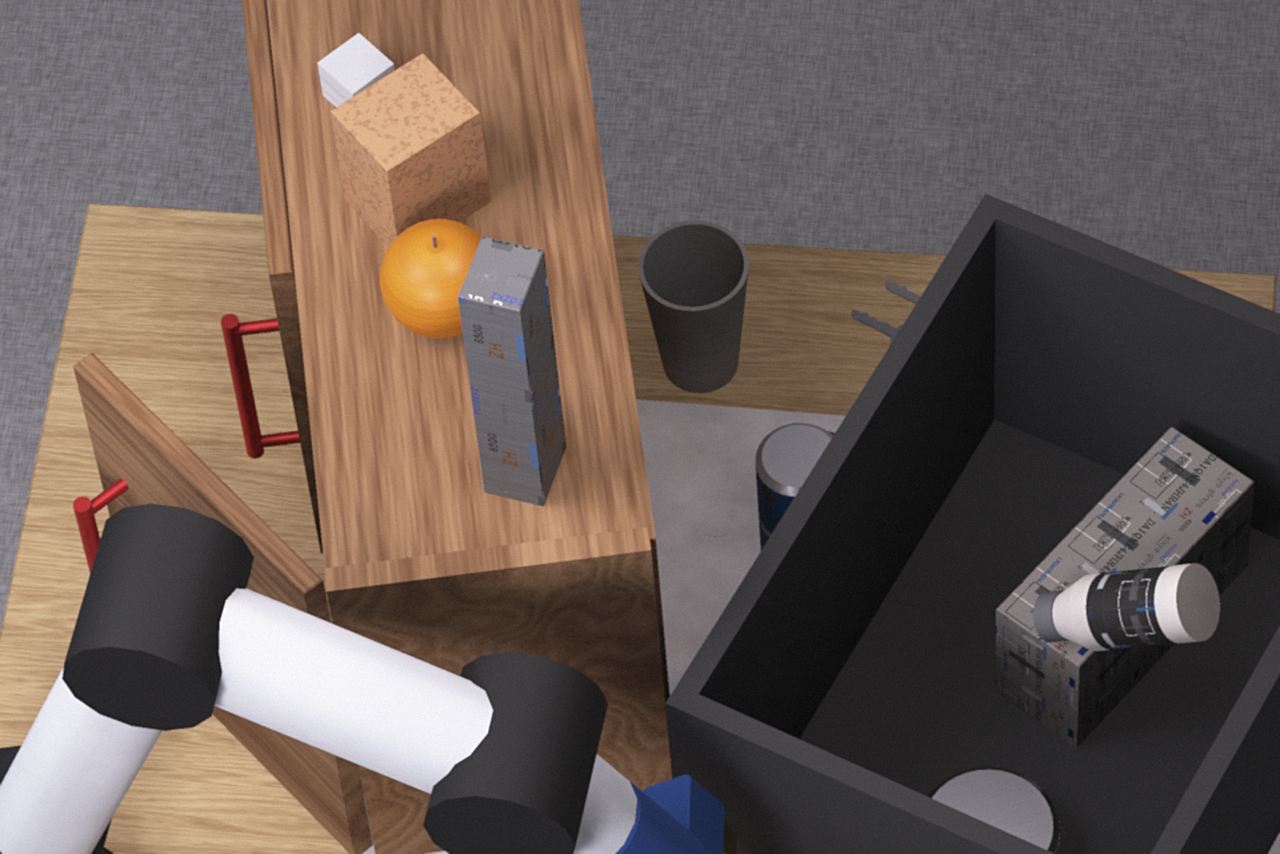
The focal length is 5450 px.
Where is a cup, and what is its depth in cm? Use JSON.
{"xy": [696, 301], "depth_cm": 347.1}
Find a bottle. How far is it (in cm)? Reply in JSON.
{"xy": [1131, 608], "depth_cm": 316.8}
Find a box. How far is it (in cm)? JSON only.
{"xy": [512, 370], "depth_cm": 295.4}
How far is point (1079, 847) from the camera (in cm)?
327.1
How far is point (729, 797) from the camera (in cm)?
314.1
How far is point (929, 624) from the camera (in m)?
3.363
